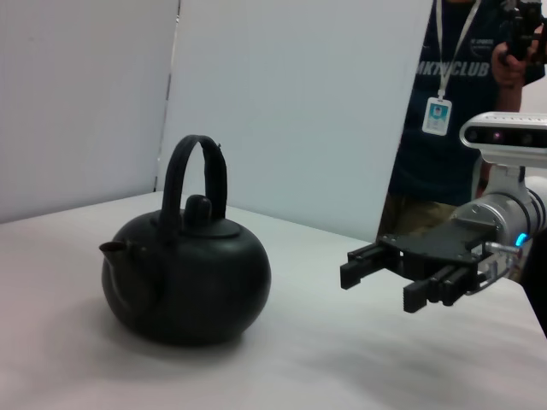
farther target (the point at column 299, row 254, the dark shirt at column 454, row 95): the dark shirt at column 454, row 95
camera-to-point at column 133, row 59 distance: 77 centimetres
camera-to-point at column 226, row 241 distance: 39 centimetres
the point at column 39, row 134 camera depth: 63 centimetres
depth at the point at column 144, row 363: 36 centimetres
the dark shirt at column 454, row 95 → the point at column 299, row 254 length: 84 centimetres
